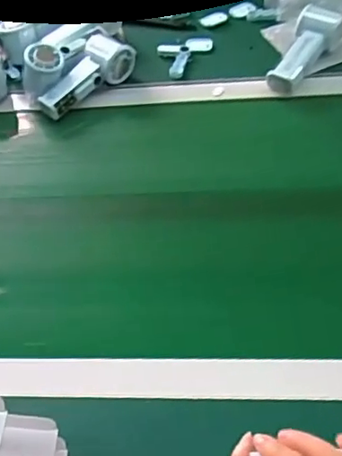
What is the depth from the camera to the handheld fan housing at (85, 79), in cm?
84.9
